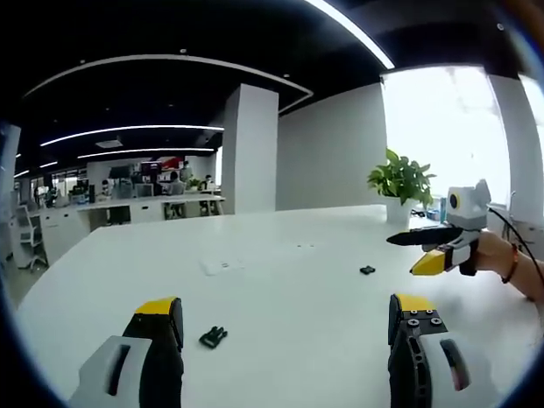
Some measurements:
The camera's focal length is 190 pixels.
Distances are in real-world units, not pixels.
Question: What distance separates the spot at pixel (193,301) from the spot at pixel (229,198)?
Answer: Roughly 257.2 cm.

Question: Please report the distance between the lens and the spot at pixel (283,221).
Answer: Its depth is about 78.8 cm.

Question: What's the distance from my viewpoint to the spot at pixel (333,118)?
Answer: That's 260.5 cm.

Question: How far does the spot at pixel (193,301) lie from the point of view of this shot?
Answer: The camera is 22.1 cm from the spot at pixel (193,301).

Question: Estimate the camera's range to the spot at pixel (383,325).
Answer: The camera is 16.1 cm from the spot at pixel (383,325).

Question: The spot at pixel (429,212) — depth?
Answer: 92.5 cm.

Question: Let me know the depth of the spot at pixel (416,99).
Answer: Approximately 156.1 cm.

Question: Let me check the distance from the spot at pixel (383,325) to the spot at pixel (429,212).
Answer: My estimate is 121.2 cm.

